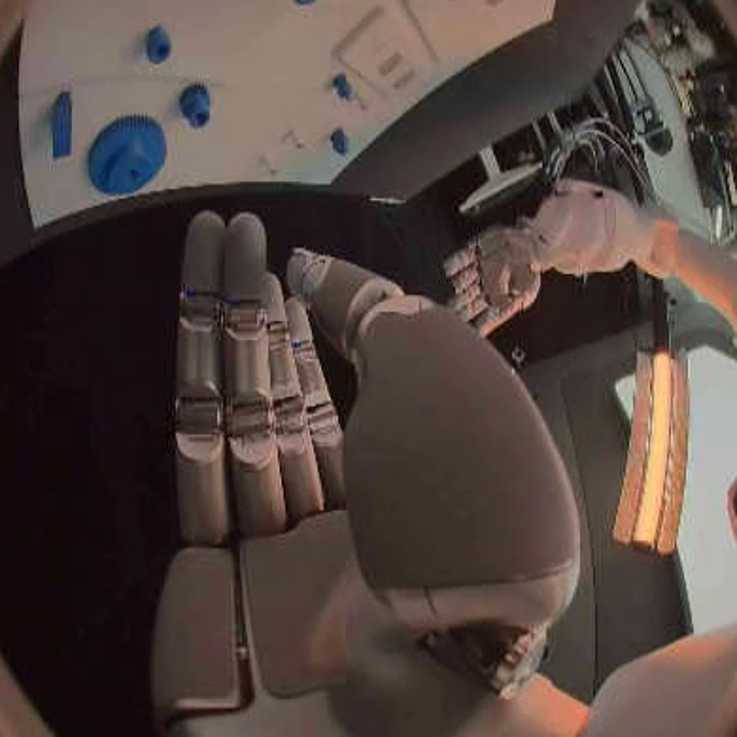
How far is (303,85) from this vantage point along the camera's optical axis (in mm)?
165

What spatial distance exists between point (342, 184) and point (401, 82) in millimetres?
219

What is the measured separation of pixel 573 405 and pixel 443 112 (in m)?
2.361

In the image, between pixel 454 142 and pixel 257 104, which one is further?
pixel 454 142

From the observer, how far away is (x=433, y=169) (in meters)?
0.558

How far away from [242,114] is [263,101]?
20 mm

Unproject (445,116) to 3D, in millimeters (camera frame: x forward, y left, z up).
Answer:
(323, -125, 328)

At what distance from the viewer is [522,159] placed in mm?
1188

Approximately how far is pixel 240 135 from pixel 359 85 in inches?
4.95

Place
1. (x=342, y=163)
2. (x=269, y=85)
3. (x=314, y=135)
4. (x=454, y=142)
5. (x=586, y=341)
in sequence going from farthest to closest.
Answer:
1. (x=586, y=341)
2. (x=454, y=142)
3. (x=342, y=163)
4. (x=314, y=135)
5. (x=269, y=85)

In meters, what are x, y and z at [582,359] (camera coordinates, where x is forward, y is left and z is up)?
(2.013, -2.149, 0.050)

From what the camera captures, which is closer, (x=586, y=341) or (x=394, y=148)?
(x=394, y=148)

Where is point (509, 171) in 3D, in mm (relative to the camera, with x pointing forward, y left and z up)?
(1233, -866, 965)

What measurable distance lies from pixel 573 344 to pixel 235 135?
300.4 centimetres

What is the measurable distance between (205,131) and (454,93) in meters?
0.328

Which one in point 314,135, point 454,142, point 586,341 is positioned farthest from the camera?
point 586,341

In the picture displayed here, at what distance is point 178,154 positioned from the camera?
148 mm

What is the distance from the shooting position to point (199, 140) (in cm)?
15.2

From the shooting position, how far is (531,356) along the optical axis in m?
2.450

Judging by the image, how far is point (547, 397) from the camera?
80.77 inches

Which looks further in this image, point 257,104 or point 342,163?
point 342,163

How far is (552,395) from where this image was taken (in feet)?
6.654

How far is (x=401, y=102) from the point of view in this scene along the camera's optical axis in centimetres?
25.3
